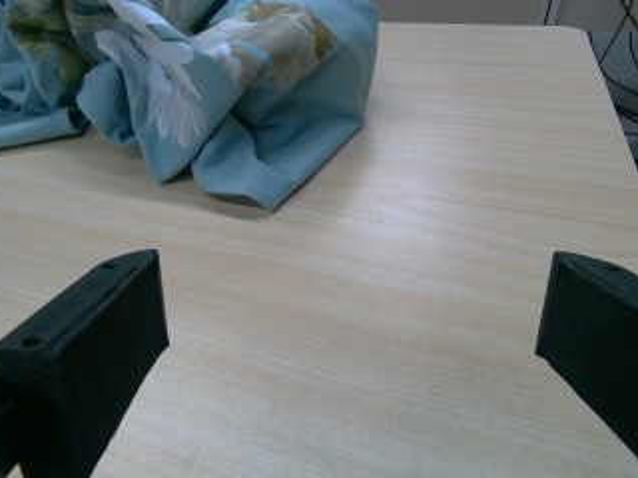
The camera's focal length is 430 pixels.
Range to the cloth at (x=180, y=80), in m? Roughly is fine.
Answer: 0.22 meters
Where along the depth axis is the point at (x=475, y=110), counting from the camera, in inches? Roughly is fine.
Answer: 12 inches
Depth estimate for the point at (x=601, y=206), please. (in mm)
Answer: 221 millimeters
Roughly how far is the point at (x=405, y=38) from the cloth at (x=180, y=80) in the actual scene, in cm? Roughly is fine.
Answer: 31 centimeters
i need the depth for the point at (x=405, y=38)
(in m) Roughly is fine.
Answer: 0.45 meters
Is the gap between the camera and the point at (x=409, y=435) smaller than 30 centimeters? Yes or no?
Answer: yes
